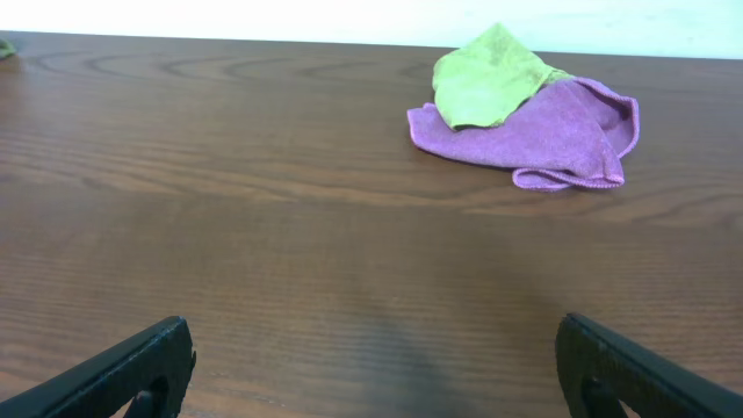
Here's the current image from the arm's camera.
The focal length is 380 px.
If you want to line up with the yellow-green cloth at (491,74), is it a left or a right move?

right

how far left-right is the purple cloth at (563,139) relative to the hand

right by 0.163 meters

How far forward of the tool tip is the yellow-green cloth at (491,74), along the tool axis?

0.366 meters

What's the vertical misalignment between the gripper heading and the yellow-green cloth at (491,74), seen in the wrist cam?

up by 0.032 meters

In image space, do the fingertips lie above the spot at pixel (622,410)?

yes

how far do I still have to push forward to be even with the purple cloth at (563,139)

0.241 meters

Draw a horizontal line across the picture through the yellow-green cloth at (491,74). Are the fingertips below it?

yes

